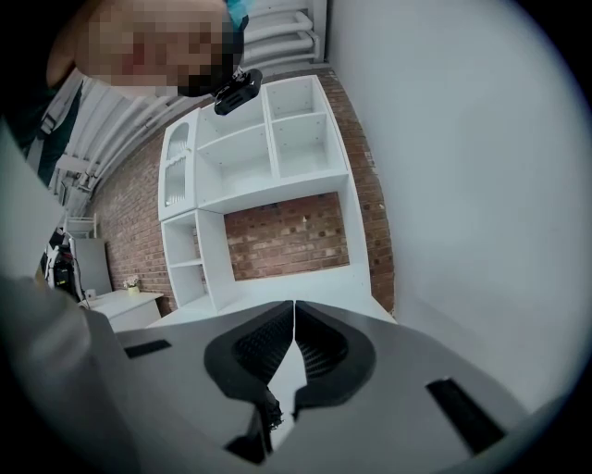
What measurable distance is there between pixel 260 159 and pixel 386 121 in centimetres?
75.3

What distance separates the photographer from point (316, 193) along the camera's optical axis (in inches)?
28.61

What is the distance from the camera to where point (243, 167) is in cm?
78.9

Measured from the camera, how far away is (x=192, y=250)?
2.567 feet

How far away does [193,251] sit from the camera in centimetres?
79.1

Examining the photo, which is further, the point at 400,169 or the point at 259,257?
the point at 259,257

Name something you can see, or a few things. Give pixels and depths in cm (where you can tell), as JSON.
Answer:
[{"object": "brick wall", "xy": [288, 235], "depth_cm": 85.0}, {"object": "white worktop", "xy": [356, 297], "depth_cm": 53.5}, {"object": "low cabinet", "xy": [121, 311]}, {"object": "plain white panel", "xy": [462, 184]}]

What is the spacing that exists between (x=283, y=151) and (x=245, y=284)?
83.5 centimetres

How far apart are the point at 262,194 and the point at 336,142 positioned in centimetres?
39.3

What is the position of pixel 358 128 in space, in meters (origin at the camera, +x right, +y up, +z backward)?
(0.436, 0.766, -0.804)

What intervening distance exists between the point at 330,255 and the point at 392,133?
76.8 cm

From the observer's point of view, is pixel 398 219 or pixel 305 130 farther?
pixel 398 219

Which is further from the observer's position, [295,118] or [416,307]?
[416,307]

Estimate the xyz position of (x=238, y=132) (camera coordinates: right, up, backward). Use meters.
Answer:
(-0.279, 0.488, -0.546)

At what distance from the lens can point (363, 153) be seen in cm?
80.6

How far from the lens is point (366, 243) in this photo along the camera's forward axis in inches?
32.06

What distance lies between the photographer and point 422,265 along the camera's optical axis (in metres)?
0.535

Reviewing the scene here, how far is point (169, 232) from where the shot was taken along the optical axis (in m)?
0.623
